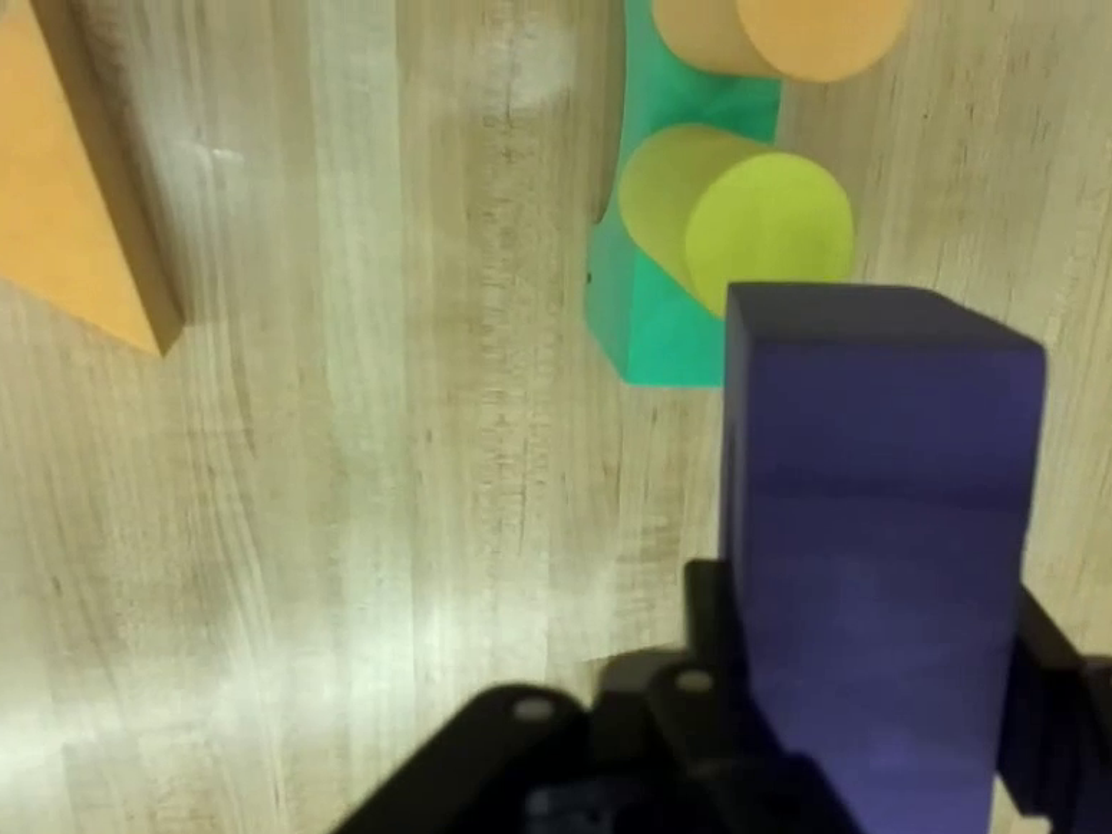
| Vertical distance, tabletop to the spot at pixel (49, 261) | 3.9 cm |
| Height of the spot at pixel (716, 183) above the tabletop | 15.7 cm |
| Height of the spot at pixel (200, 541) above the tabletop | 0.0 cm |
